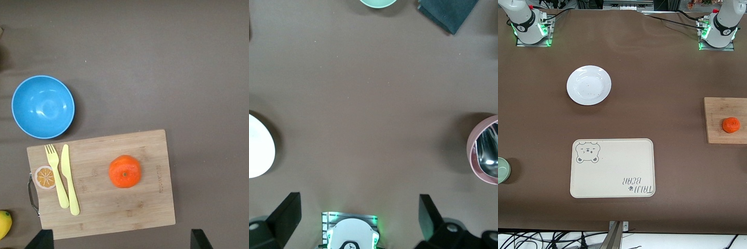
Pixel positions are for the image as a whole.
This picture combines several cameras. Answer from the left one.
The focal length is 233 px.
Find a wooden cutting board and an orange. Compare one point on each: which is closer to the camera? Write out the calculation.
Wooden cutting board: pixel (142, 210), depth ≈ 56.5 cm
Orange: pixel (124, 170), depth ≈ 49.4 cm
Comparison: 49.4 < 56.5
Closer: orange
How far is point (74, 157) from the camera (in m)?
0.547
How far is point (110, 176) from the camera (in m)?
0.504
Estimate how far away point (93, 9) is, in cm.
52.1
